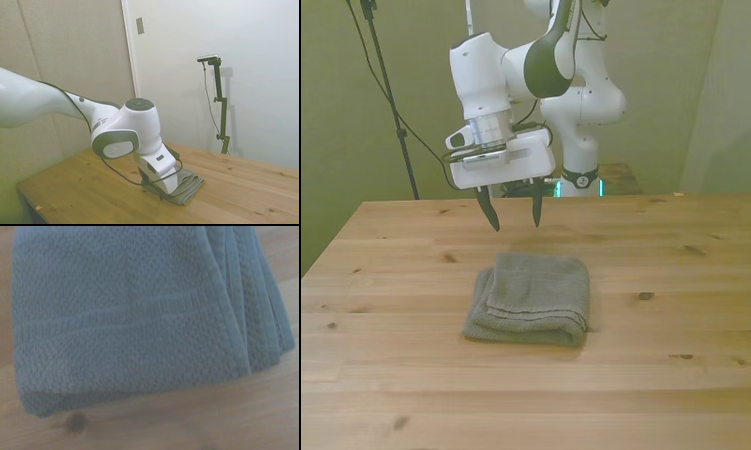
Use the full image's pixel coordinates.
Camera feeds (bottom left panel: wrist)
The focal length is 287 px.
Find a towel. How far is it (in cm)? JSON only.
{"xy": [131, 319], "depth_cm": 21.2}
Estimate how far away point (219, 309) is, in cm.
19.8
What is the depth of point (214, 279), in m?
0.201
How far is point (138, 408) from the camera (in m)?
0.235
